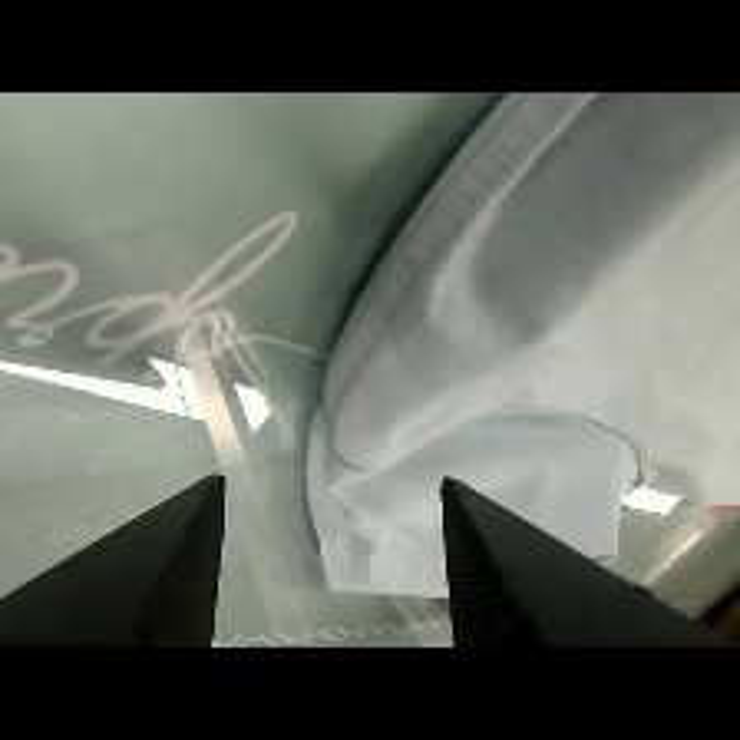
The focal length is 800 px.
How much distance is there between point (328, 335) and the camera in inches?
7.66

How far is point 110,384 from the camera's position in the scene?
16.6 cm

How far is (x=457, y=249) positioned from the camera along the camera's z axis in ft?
0.609

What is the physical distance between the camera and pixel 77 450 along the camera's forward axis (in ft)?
0.570

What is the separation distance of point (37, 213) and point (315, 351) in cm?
7.9

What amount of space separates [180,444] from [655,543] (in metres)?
0.378

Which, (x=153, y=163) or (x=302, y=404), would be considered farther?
(x=302, y=404)

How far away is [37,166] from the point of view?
129 mm

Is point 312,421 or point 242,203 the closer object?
point 242,203

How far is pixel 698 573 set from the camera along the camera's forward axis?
1.961 feet

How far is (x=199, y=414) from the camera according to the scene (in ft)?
0.617

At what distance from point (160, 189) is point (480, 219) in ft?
0.252

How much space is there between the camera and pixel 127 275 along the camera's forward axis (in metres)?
0.151

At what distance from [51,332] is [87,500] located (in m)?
0.053

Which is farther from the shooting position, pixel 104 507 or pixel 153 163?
pixel 104 507

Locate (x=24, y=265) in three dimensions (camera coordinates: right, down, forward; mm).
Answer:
(-56, -21, 139)

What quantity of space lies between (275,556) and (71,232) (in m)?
0.142

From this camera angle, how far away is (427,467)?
0.246 metres

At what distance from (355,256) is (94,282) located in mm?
60

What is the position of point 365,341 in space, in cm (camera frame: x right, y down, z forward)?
(0.5, -1.0, 19.4)

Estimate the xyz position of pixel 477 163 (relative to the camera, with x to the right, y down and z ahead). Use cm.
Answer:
(2.9, -4.9, 17.7)
